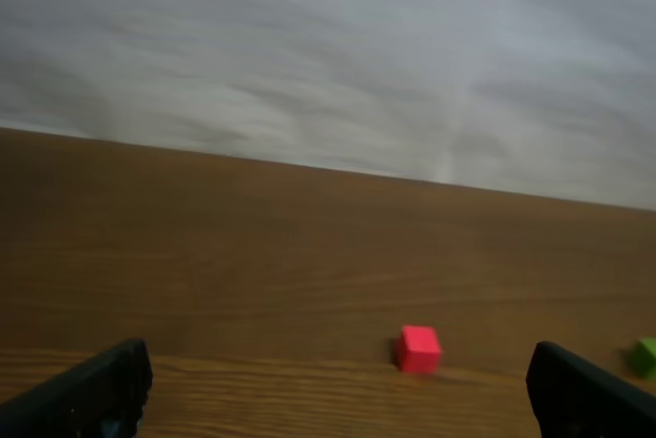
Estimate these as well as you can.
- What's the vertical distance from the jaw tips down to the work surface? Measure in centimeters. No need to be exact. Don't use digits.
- Seventeen centimetres.
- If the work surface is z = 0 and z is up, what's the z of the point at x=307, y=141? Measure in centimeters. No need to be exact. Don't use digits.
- Four centimetres.
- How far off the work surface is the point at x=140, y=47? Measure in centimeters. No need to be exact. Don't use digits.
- Fourteen centimetres.
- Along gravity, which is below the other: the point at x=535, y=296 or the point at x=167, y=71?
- The point at x=535, y=296.
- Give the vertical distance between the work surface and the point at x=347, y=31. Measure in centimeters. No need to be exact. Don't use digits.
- Twenty-one centimetres.
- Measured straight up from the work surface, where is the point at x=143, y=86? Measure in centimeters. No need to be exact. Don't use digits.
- Nine centimetres.
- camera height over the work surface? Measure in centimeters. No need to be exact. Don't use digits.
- Twenty-five centimetres.
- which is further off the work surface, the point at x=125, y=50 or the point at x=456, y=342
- The point at x=125, y=50.
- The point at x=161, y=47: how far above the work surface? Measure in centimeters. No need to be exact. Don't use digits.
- Fifteen centimetres.
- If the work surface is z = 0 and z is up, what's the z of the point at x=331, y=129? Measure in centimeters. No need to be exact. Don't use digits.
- Seven centimetres.
